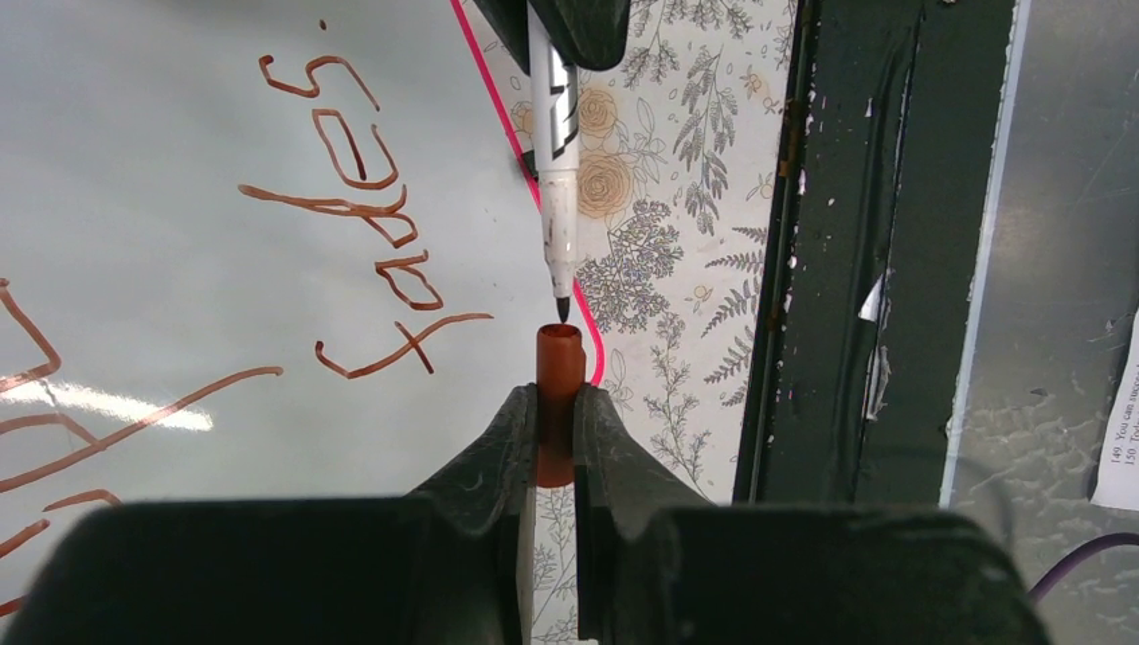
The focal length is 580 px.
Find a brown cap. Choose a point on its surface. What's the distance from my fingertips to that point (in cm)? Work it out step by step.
Where the fingertips would meet: at (563, 401), depth ≈ 14.9 cm
Brown cap: at (560, 352), depth ≈ 13.5 cm
Forward = object depth - fingertip depth = 13.5 - 14.9 = -1.4 cm
Right of the fingertips ≈ -0.1 cm
Down from the fingertips ≈ -1.3 cm
Total distance = sqrt(forward^2 + right^2 + down^2) = sqrt((-1.4)^2 + (-0.1)^2 + (-1.3)^2) = 1.9 cm
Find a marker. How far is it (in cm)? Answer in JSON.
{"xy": [554, 149], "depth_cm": 12.5}
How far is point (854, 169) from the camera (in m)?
0.352
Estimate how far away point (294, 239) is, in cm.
21.8
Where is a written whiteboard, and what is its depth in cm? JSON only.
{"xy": [161, 161], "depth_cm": 19.1}
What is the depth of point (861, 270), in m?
0.360
